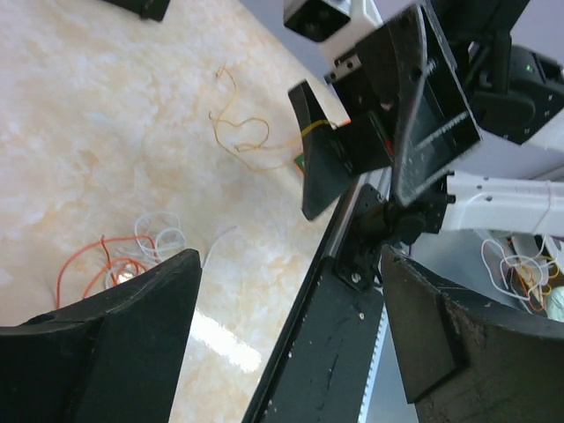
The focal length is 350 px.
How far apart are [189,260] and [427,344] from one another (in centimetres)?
8.6

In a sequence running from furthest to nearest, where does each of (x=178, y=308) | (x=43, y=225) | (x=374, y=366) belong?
(x=374, y=366), (x=43, y=225), (x=178, y=308)

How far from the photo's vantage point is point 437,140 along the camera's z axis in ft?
0.724

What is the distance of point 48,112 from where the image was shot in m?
0.340

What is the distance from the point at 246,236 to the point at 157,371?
31.9cm

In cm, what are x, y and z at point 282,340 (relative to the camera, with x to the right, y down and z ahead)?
(-0.5, 14.6, 39.0)

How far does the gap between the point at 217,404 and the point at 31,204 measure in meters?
0.248

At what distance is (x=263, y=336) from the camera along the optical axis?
0.379m

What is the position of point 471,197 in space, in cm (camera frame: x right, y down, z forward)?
(21.7, -1.7, 40.2)

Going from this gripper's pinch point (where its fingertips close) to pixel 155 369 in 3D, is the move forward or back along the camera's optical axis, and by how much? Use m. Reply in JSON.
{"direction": "back", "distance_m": 0.050}

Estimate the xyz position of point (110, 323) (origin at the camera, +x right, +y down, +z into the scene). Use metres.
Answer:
(-0.039, 0.024, 0.075)

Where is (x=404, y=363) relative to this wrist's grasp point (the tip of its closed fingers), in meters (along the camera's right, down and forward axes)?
(0.038, 0.031, -0.036)

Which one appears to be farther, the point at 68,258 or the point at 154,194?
the point at 154,194

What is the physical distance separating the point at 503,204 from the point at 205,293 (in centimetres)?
35.2

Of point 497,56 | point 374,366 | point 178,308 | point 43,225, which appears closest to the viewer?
point 178,308

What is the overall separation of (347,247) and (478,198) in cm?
18.1

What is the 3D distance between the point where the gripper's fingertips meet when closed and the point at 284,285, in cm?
28.1

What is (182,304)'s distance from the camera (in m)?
0.122

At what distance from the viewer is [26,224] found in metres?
0.292

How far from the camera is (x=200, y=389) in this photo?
0.320 metres

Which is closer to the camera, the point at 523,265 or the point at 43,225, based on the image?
the point at 43,225

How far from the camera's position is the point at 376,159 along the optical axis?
0.968 ft

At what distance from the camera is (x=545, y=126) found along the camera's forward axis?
29.9cm

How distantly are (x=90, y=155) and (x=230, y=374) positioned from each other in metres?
0.262

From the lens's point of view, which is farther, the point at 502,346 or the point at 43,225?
the point at 43,225

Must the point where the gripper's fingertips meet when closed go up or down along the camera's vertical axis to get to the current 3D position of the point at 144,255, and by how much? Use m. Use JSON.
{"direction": "down", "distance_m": 0.023}

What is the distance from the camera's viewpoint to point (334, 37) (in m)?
0.271
